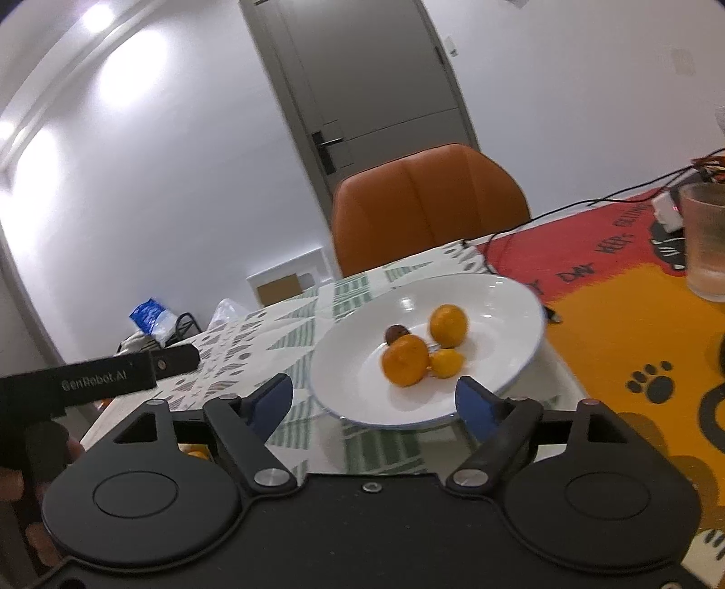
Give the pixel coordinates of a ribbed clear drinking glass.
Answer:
(704, 242)

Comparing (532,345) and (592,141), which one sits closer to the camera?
(532,345)

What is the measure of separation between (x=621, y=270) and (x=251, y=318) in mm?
569

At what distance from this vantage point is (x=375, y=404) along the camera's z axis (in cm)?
26.7

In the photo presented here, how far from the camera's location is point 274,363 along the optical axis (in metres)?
0.394

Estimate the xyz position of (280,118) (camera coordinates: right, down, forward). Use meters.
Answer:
(-0.463, -0.911, 1.482)

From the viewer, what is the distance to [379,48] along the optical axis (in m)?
1.358

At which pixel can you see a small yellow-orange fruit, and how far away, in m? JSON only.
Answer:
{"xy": [447, 364], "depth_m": 0.259}

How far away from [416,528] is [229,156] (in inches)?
72.82

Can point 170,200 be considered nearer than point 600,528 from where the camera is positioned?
No

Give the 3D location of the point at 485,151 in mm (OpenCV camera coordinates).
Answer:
(571, -747, 1528)

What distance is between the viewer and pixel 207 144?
150.4cm

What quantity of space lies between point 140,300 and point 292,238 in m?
1.130

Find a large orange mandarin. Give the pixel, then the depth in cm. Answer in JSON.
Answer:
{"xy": [405, 359], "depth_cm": 26.2}

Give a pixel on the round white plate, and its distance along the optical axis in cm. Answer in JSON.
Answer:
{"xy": [362, 349], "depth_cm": 33.2}

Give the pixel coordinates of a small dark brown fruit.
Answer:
(395, 334)

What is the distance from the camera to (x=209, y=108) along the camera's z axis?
142.5 cm

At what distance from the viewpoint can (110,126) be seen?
137.6cm

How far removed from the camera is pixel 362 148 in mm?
1566

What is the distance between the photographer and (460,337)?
0.282 m

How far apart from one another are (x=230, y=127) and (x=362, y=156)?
716 millimetres

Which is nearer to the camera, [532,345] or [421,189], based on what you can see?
[532,345]
